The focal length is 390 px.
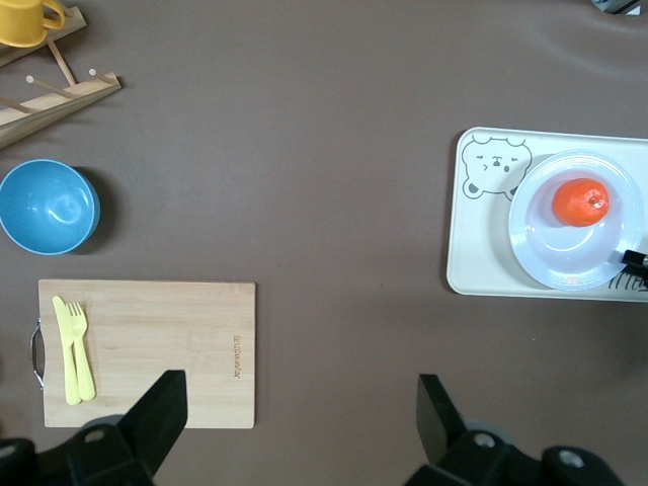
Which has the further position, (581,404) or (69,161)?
(581,404)

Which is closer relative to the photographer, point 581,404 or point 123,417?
point 123,417

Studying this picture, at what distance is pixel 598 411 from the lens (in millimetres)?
668

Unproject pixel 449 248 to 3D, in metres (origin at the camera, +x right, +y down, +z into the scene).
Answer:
(0.196, 0.002, 0.632)

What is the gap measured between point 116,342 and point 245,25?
0.53 metres

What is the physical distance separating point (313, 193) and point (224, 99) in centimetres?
19.7

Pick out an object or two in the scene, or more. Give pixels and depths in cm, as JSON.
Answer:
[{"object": "orange", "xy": [580, 200], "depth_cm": 57.6}, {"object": "plate", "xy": [538, 237], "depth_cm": 63.7}]

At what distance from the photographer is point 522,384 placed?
658 mm

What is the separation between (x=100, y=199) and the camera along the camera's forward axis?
0.60 metres

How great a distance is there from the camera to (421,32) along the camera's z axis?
0.60 metres

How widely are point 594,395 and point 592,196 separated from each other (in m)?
0.35

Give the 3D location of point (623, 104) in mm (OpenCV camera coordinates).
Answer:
(478, -230, 628)

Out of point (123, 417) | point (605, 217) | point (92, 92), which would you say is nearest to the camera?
point (123, 417)

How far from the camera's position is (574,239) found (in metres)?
0.64

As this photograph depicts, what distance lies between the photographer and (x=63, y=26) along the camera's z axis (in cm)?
55.3

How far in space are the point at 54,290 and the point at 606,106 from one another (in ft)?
3.02

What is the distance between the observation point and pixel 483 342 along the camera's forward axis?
64.9 centimetres

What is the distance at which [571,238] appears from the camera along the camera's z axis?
639 millimetres
